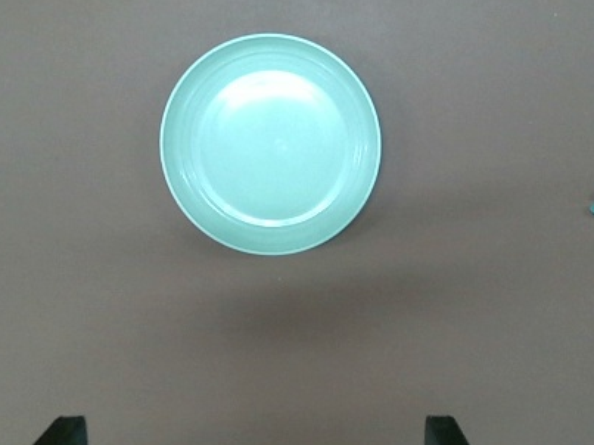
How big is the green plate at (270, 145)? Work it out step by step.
True size ~ 19.9 cm
Opposite edges: (159, 145), (382, 145)
Size in pixels = 382 - 159 = 223 px
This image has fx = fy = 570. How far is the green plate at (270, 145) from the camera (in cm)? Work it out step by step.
Depth = focal length * true size / size in pixels = 570 * 19.9 / 223 = 50.9 cm
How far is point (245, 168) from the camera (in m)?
0.529
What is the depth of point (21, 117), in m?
0.538
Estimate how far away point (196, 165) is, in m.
0.526
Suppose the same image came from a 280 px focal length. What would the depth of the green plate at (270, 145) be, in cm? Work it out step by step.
Depth = focal length * true size / size in pixels = 280 * 19.9 / 223 = 25.0 cm
